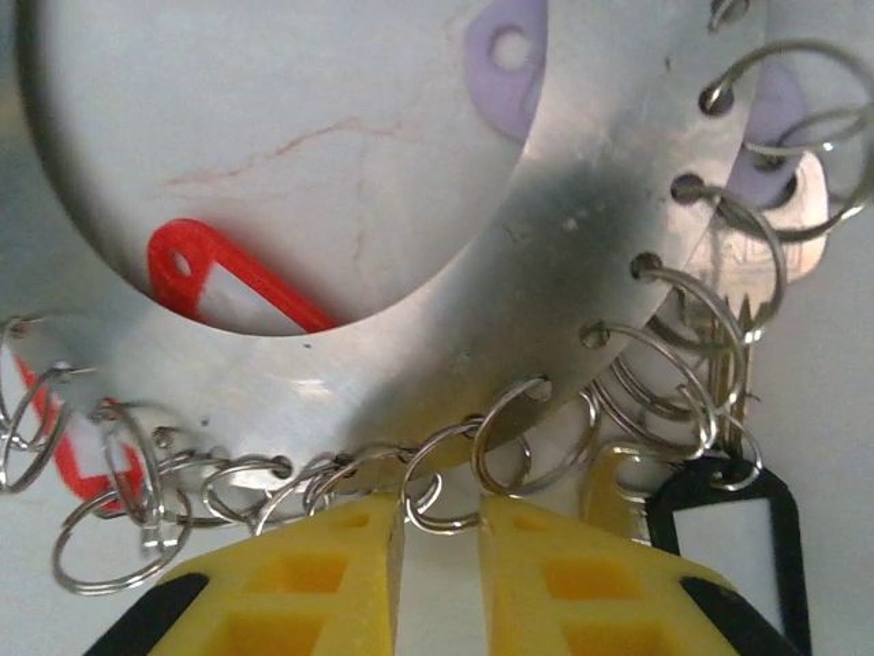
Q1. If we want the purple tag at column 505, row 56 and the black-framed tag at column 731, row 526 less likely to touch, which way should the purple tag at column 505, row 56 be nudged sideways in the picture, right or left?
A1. Left.

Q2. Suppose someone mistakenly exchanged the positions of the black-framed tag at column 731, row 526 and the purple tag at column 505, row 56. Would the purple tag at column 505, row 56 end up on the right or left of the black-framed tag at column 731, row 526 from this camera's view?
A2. Right.

